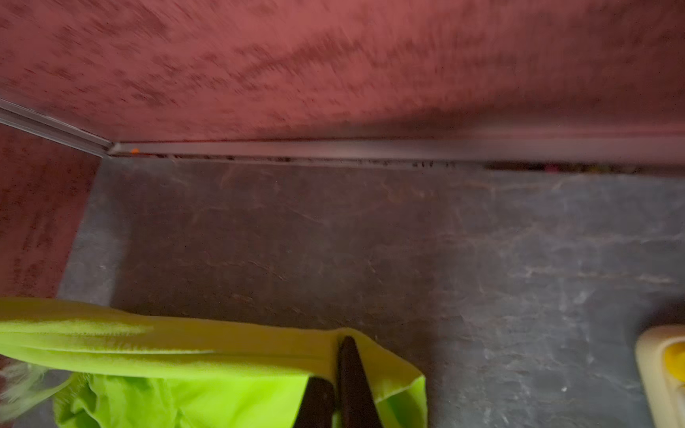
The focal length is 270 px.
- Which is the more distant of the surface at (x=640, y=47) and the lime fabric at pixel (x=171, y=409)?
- the lime fabric at pixel (x=171, y=409)
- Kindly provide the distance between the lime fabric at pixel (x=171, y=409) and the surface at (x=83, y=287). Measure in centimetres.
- approximately 39.3 centimetres
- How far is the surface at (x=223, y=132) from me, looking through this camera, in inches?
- approximately 15.0 inches
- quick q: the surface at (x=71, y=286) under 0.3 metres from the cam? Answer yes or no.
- no
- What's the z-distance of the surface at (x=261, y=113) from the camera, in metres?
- approximately 0.291 metres
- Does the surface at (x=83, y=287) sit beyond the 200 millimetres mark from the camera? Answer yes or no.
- yes
